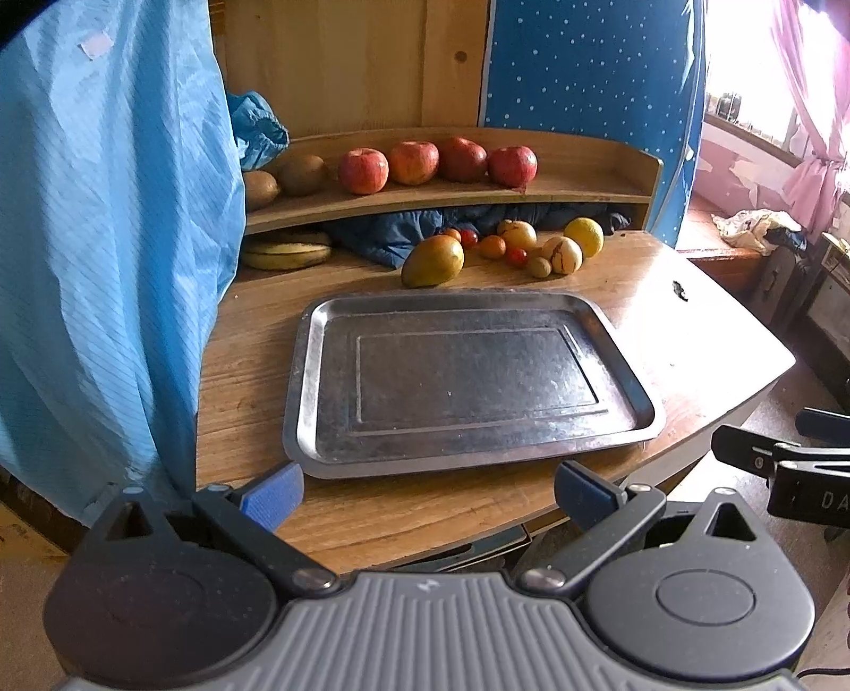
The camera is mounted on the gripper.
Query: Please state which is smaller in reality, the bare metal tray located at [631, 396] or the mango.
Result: the mango
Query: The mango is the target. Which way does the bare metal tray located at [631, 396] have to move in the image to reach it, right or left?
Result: left
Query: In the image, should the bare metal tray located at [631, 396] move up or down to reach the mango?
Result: up
